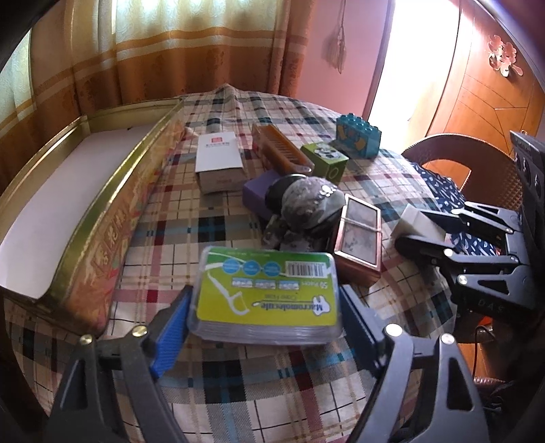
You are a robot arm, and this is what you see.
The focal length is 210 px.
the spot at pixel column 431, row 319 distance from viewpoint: 10.7 centimeters.
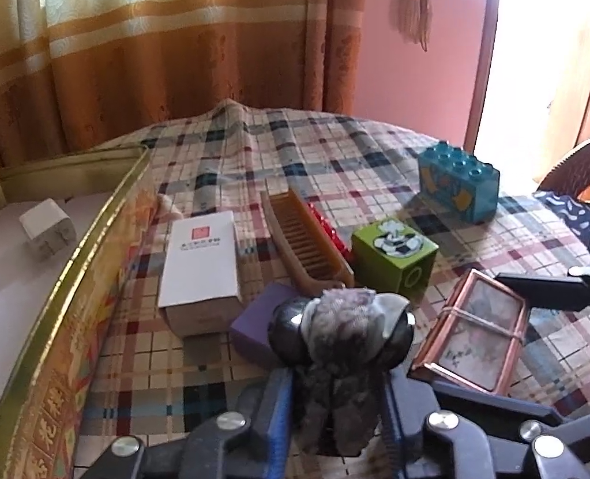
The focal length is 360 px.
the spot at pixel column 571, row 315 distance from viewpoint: 15.8 centimeters.
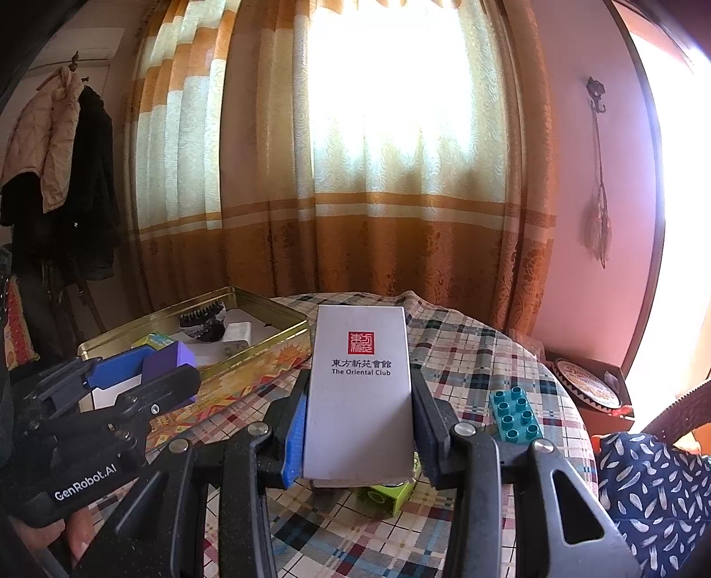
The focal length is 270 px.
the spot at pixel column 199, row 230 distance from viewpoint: 93.7 centimeters.
